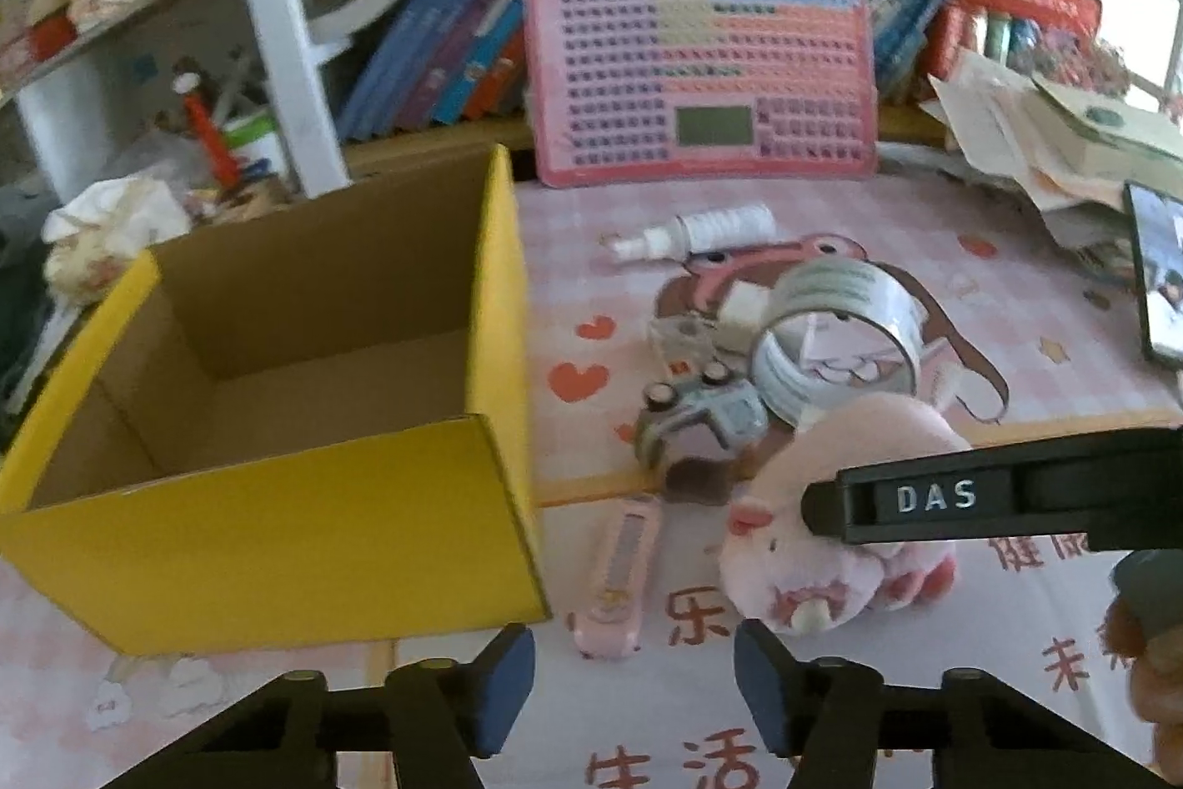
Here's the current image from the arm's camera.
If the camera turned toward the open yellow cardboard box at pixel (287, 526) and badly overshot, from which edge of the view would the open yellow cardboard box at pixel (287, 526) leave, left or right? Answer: right
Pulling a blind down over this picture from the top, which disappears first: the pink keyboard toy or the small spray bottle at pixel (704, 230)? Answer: the pink keyboard toy
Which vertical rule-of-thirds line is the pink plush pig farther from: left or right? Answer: left
